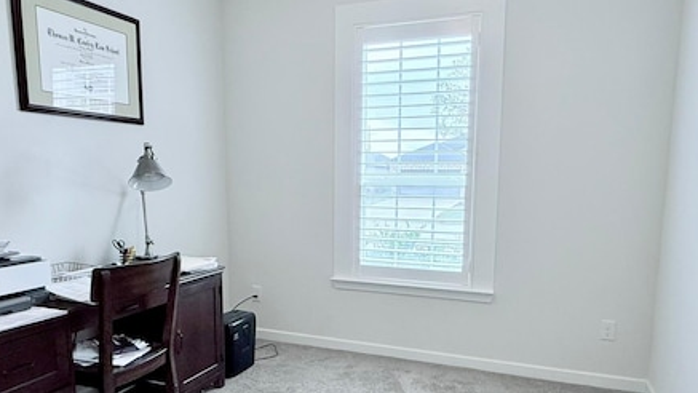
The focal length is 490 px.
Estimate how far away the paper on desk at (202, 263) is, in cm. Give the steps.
Opposite edges: (180, 264), (218, 265)
True span ~ 21.2 cm
Span in the image = sqrt((218 - 180)**2 + (265 - 264)**2) = 38 px
Depth = focal length * true span / span in the image = 490 * 21.2 / 38 = 273.4 cm
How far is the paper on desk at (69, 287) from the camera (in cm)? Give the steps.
Opposite edges: (47, 287), (91, 287)
True span ~ 18.4 cm
Span in the image = 91 - 47 = 44 px
Depth = focal length * true span / span in the image = 490 * 18.4 / 44 = 204.9 cm
